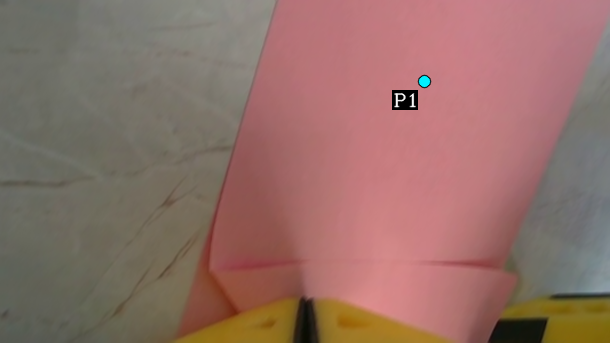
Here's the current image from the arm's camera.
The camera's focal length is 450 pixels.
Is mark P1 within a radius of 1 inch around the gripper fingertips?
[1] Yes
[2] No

[2]

